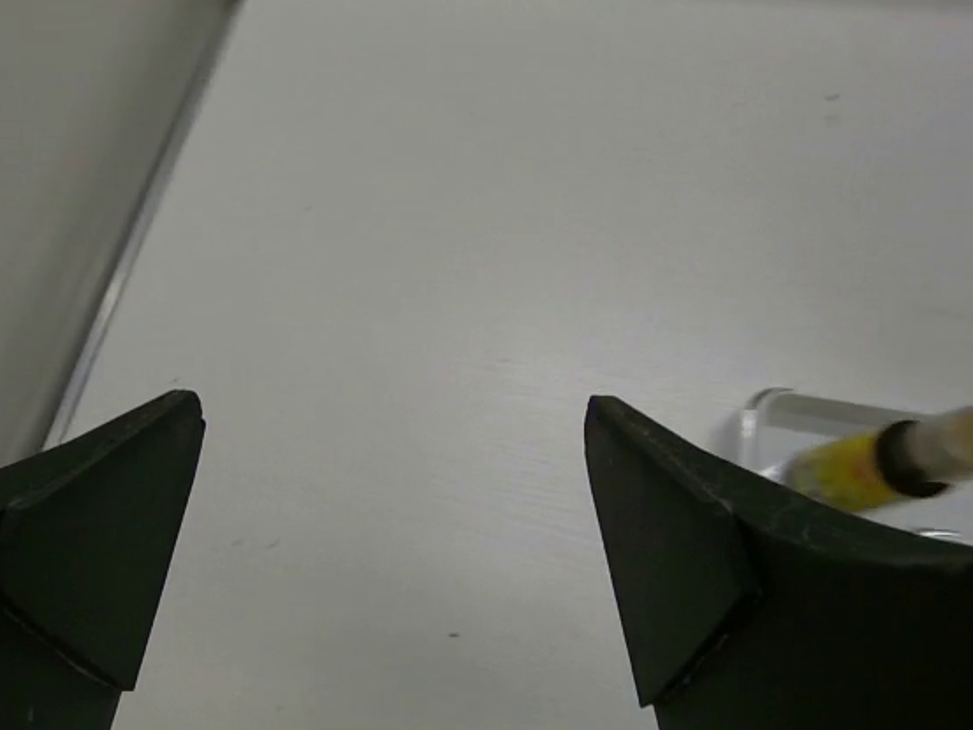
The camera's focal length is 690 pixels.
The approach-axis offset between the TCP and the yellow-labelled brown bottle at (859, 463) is 7.8 centimeters.
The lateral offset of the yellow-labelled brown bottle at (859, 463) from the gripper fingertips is 21.7 centimeters right.
